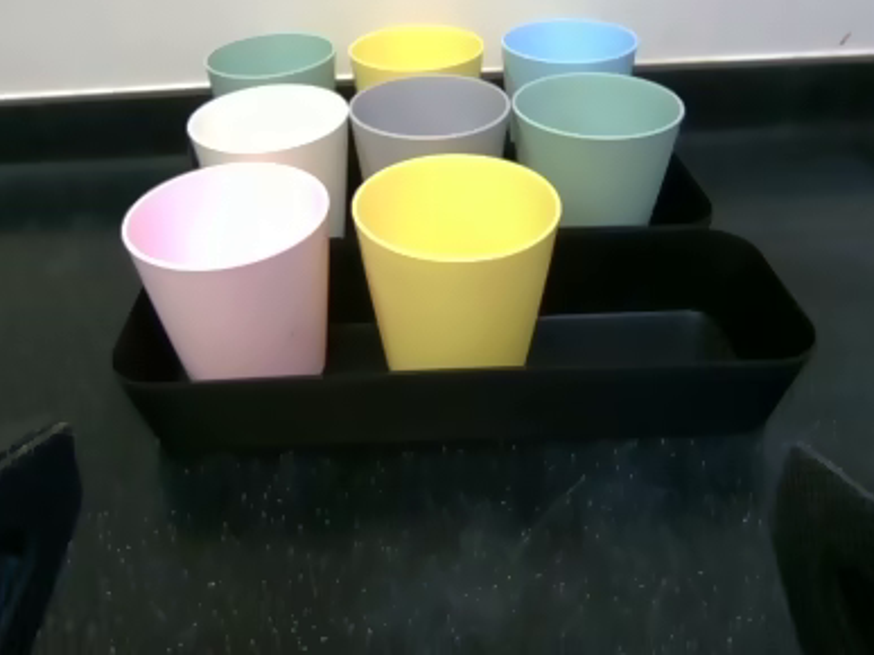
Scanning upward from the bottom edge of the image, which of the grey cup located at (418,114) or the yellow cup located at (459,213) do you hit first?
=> the yellow cup
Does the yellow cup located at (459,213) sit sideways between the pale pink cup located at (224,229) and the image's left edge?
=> no
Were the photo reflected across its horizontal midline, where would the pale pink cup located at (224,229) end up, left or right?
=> left
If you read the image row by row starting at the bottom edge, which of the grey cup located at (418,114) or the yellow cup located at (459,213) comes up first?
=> the yellow cup
